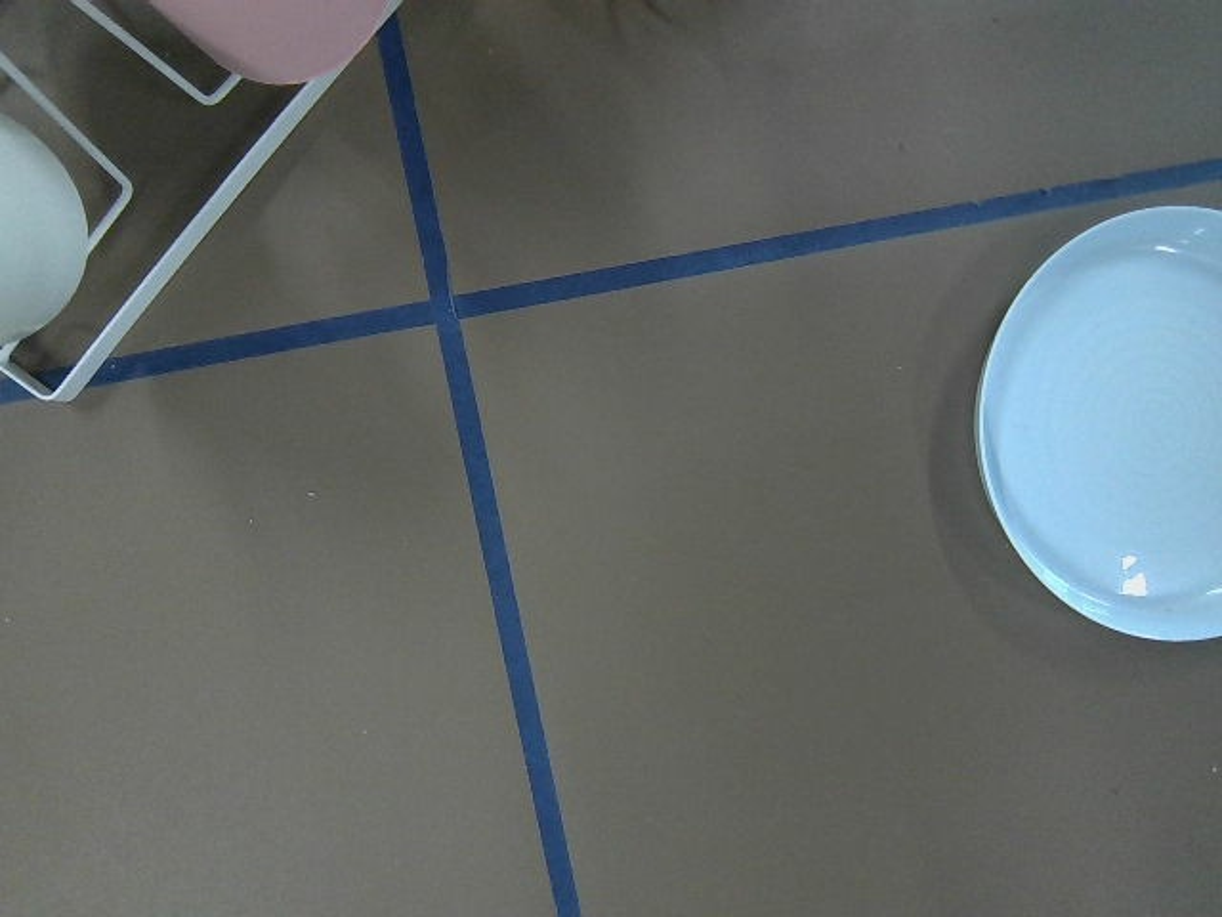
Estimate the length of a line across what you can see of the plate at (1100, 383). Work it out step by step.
True size ≈ 17.1 cm
Opposite edges: (1098, 226), (1098, 621)
Apparent size = 621 - 226 = 395 px
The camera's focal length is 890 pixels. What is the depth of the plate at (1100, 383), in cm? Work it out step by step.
Distance = focal length · true size / apparent size = 890 · 17.1 / 395 = 38.5 cm
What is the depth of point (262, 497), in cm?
35.7
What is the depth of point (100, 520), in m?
0.35
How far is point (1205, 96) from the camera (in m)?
0.40
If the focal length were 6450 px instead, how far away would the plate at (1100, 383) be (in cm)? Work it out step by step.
Distance = focal length · true size / apparent size = 6450 · 17.1 / 395 = 279.2 cm
